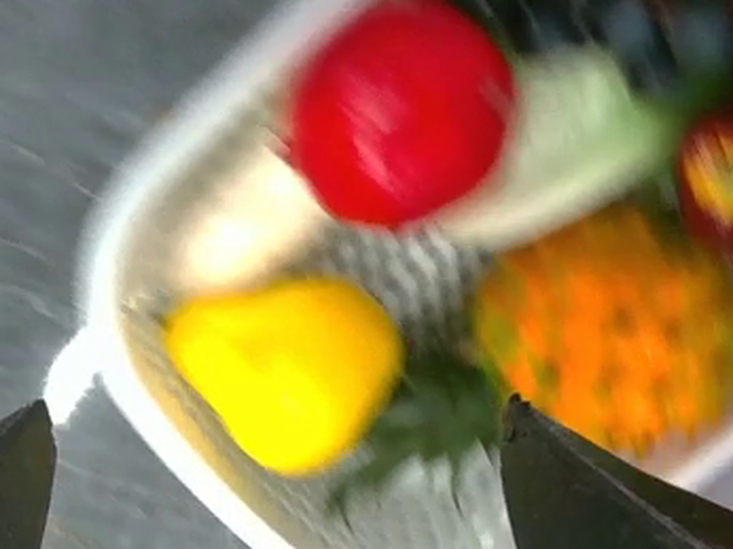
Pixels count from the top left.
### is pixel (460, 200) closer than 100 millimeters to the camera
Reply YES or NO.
NO

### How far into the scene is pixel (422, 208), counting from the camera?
258 millimeters

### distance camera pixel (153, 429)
301 millimeters

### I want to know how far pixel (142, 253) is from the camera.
303 millimeters

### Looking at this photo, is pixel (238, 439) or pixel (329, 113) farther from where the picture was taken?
pixel (238, 439)

